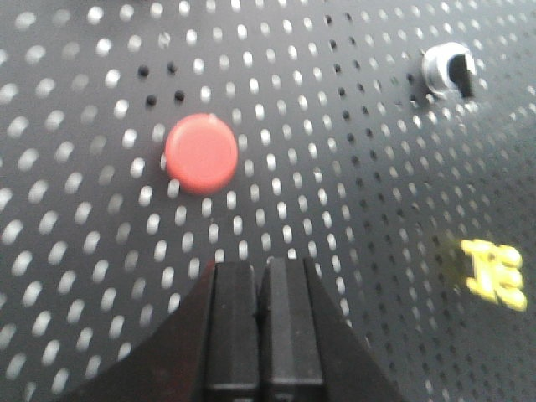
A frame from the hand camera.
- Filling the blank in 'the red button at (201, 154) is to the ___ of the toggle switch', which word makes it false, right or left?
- Right.
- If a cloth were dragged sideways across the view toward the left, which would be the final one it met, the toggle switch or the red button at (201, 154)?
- The red button.
